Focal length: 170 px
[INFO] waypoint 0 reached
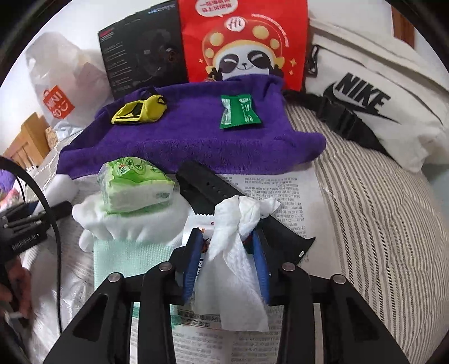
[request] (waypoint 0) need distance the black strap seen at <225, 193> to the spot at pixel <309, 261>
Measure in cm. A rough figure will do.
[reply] It's about 9 centimetres.
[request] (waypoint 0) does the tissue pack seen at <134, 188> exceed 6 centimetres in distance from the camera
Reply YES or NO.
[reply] YES.
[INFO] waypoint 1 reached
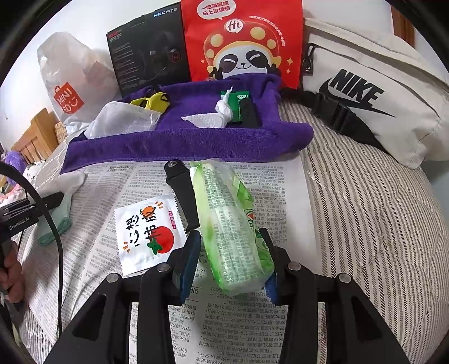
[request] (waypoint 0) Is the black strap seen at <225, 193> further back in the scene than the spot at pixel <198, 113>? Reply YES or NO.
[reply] NO.
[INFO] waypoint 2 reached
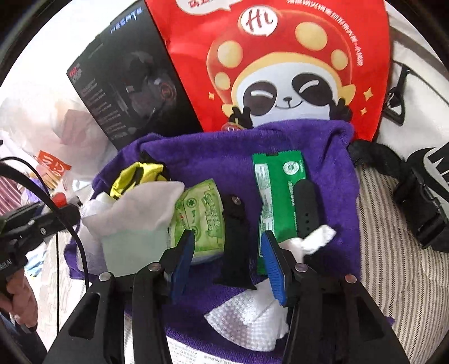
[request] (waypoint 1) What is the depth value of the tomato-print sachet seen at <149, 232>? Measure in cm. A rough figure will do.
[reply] 13 centimetres.
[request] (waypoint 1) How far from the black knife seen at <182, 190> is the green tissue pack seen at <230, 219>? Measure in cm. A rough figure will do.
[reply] Close to 9 centimetres.
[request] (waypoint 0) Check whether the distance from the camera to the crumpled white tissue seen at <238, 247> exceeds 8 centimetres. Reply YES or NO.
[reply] YES.
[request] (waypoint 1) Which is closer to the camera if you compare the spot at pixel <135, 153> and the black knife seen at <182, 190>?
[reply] It's the black knife seen at <182, 190>.
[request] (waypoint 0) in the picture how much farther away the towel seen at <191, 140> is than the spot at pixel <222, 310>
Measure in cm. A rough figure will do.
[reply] 6 centimetres, approximately.
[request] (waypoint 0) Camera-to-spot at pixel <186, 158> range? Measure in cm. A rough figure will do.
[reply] Roughly 16 centimetres.
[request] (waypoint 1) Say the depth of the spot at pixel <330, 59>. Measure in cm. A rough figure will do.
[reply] It's roughly 19 centimetres from the lens.
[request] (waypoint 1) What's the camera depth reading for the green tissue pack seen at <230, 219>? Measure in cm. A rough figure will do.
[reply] The green tissue pack seen at <230, 219> sits about 8 centimetres away.
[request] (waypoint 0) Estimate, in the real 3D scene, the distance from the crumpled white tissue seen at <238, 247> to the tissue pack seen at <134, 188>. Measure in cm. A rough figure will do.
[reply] Close to 8 centimetres.
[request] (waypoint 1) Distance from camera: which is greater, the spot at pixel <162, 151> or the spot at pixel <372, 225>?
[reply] The spot at pixel <162, 151>.
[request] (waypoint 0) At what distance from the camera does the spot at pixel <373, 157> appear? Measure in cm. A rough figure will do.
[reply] Maybe 19 centimetres.
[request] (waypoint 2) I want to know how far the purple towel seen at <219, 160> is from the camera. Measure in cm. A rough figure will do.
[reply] I'd say 21 centimetres.
